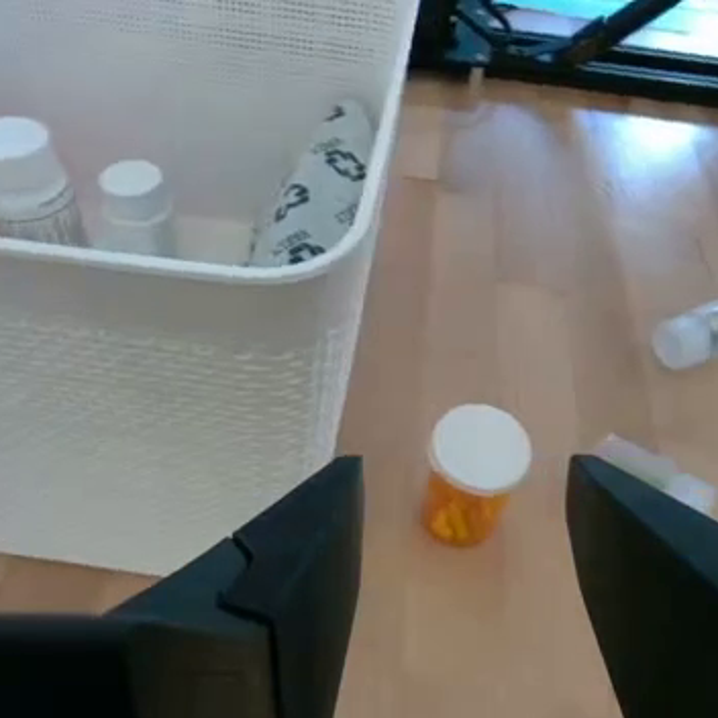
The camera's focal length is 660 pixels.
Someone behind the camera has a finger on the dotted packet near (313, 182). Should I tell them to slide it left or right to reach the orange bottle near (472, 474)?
right
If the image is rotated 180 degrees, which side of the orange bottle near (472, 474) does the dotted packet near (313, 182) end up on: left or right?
right
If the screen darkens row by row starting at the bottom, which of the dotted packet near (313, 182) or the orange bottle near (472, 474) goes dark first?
the orange bottle
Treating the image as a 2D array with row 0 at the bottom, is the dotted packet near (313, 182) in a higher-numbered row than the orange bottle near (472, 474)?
yes
